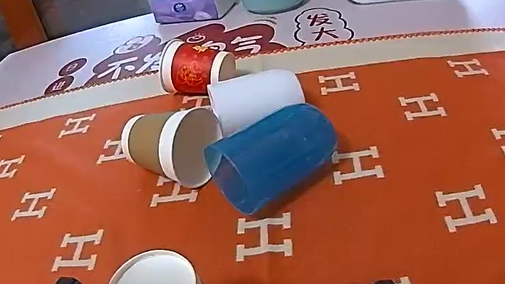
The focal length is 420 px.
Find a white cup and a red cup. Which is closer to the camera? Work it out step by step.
White cup: pixel (243, 100), depth ≈ 41.3 cm
Red cup: pixel (190, 66), depth ≈ 49.5 cm
Comparison: 41.3 < 49.5
Closer: white cup
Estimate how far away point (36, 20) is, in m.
0.89
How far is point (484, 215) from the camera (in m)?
0.30
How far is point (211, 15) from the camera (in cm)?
72.9
